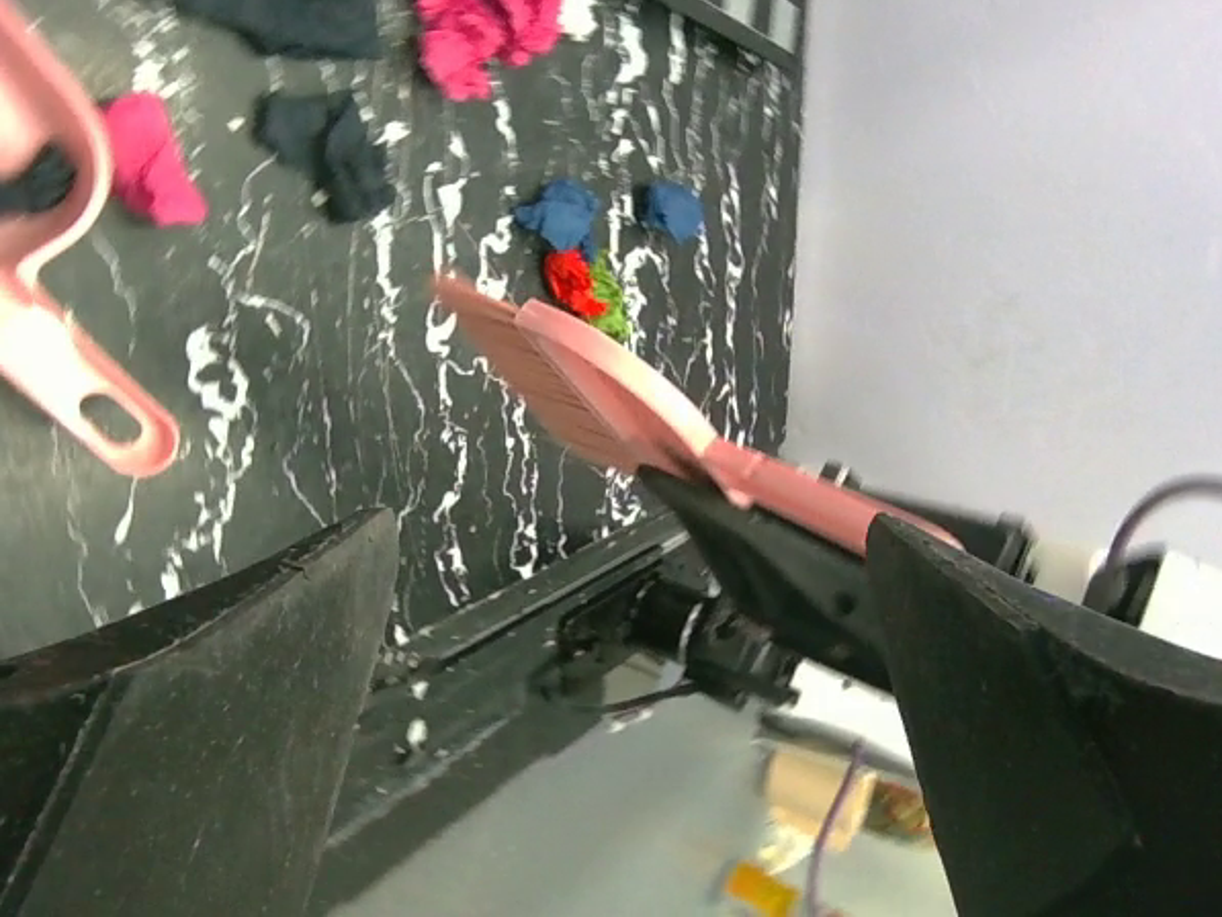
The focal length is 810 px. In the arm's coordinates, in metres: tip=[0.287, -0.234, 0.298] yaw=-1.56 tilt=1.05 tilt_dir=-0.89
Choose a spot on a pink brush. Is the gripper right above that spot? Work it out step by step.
Pink brush: at (594, 394)
Going straight down, the gripper lands at: (84, 360)
Offset right in the image ≈ 0.087 m
Offset up in the image ≈ -0.005 m
Image right, in the arm's axes = (cos(yaw), sin(yaw)) = (cos(-1.56), sin(-1.56)) = (0.011, -1.000)
Image up, in the arm's axes = (-sin(yaw), cos(yaw)) = (1.000, 0.011)
Move = offset right × image right + offset up × image up = 0.087 × (0.011, -1.000) + (-0.005) × (1.000, 0.011) = (-0.004, -0.087) m
Goal = tip + move = (0.287, -0.234) + (-0.004, -0.087) = (0.283, -0.321) m
Length of the move = √((-0.004)² + (-0.087)²) = 0.087 m
Lined up (within 0.02 m)? 0.087 ≥ 0.02, so no
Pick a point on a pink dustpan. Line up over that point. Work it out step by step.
Pink dustpan: at (56, 365)
Going straight down, the gripper lands at: (84, 360)
Offset right in the image ≈ -0.008 m
Offset up in the image ≈ -0.001 m
Image right, in the arm's axes = (cos(yaw), sin(yaw)) = (cos(-1.56), sin(-1.56)) = (0.011, -1.000)
Image up, in the arm's axes = (-sin(yaw), cos(yaw)) = (1.000, 0.011)
Move = offset right × image right + offset up × image up = -0.008 × (0.011, -1.000) + (-0.001) × (1.000, 0.011) = (-0.001, 0.008) m
Goal = tip + move = (0.287, -0.234) + (-0.001, 0.008) = (0.286, -0.226) m
Length of the move = √((-0.001)² + 0.008²) = 0.008 m
Lined up already (within 0.02 m)? 0.008 < 0.02, so yes
